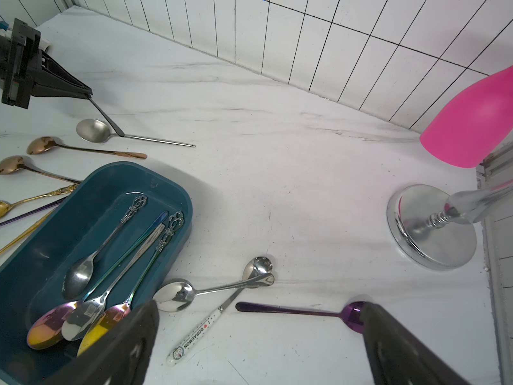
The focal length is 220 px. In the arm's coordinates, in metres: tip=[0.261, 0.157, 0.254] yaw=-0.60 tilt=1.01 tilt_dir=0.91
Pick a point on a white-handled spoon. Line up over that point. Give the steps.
White-handled spoon: at (193, 339)
Where the gripper would land: (242, 325)
Gap right in the picture ~ -0.066 m
Gap up in the picture ~ -0.016 m
Picture right, in the arm's axes = (cos(yaw), sin(yaw)) = (cos(-0.60), sin(-0.60)) = (0.825, -0.565)
Picture up, in the arm's axes = (-sin(yaw), cos(yaw)) = (0.565, 0.825)
Move = gap right * picture right + gap up * picture up = -0.066 * (0.825, -0.565) + (-0.016) * (0.565, 0.825) = (-0.063, 0.024) m
Target = tip + move = (0.261, 0.157) + (-0.063, 0.024) = (0.198, 0.181) m
Length of the move = sqrt((-0.063)**2 + 0.024**2) = 0.067 m
Lined up to begin with (within 0.02 m)? 0.067 >= 0.02, so no
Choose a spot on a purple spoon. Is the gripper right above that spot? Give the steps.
Purple spoon: at (293, 312)
Where the gripper would land: (242, 325)
Gap right in the picture ~ 0.073 m
Gap up in the picture ~ 0.017 m
Picture right, in the arm's axes = (cos(yaw), sin(yaw)) = (cos(-0.60), sin(-0.60)) = (0.825, -0.565)
Picture up, in the arm's axes = (-sin(yaw), cos(yaw)) = (0.565, 0.825)
Move = gap right * picture right + gap up * picture up = 0.073 * (0.825, -0.565) + 0.017 * (0.565, 0.825) = (0.070, -0.027) m
Target = tip + move = (0.261, 0.157) + (0.070, -0.027) = (0.331, 0.130) m
Length of the move = sqrt(0.070**2 + (-0.027)**2) = 0.075 m
Lined up (within 0.02 m)? 0.075 >= 0.02, so no
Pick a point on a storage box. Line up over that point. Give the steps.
Storage box: at (116, 176)
Where the gripper would land: (242, 325)
Gap right in the picture ~ -0.212 m
Gap up in the picture ~ 0.189 m
Picture right, in the arm's axes = (cos(yaw), sin(yaw)) = (cos(-0.60), sin(-0.60)) = (0.825, -0.565)
Picture up, in the arm's axes = (-sin(yaw), cos(yaw)) = (0.565, 0.825)
Move = gap right * picture right + gap up * picture up = -0.212 * (0.825, -0.565) + 0.189 * (0.565, 0.825) = (-0.068, 0.276) m
Target = tip + move = (0.261, 0.157) + (-0.068, 0.276) = (0.193, 0.433) m
Length of the move = sqrt((-0.068)**2 + 0.276**2) = 0.284 m
Lined up to begin with (within 0.02 m)? 0.284 >= 0.02, so no
